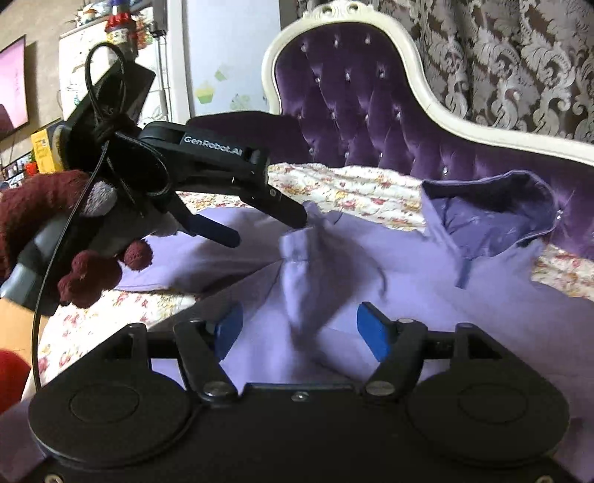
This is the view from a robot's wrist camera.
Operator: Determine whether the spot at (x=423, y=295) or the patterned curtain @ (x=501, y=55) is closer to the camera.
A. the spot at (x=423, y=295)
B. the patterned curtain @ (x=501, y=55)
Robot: A. the spot at (x=423, y=295)
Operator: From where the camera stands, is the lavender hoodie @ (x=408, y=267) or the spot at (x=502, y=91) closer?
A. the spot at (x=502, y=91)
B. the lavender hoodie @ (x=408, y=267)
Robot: B. the lavender hoodie @ (x=408, y=267)
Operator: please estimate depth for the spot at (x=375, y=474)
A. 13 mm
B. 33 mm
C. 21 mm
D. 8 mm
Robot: B. 33 mm
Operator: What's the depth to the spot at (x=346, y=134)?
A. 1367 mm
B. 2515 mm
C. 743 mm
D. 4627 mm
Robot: C. 743 mm
